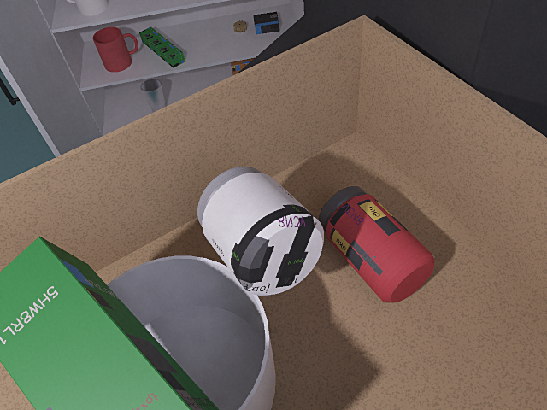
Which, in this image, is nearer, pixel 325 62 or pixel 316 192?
pixel 325 62

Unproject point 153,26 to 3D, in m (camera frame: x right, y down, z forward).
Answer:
(-0.408, -0.608, 1.702)

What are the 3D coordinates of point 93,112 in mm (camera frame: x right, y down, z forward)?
(-589, -304, 1640)

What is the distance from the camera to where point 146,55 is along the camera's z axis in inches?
63.75

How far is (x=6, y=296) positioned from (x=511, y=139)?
422mm

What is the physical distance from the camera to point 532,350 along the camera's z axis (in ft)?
1.562

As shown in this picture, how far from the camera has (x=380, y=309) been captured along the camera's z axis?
1.690 feet

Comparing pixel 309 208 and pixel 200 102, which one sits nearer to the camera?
pixel 200 102

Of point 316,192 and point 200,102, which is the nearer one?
point 200,102

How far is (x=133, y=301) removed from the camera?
0.487 meters

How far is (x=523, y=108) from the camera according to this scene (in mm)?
541

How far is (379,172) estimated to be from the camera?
628 millimetres

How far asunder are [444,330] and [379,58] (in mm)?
296

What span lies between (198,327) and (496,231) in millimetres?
325

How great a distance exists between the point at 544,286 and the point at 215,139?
1.207 ft

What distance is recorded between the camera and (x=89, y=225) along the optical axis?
52.1cm

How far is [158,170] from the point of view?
0.524 m
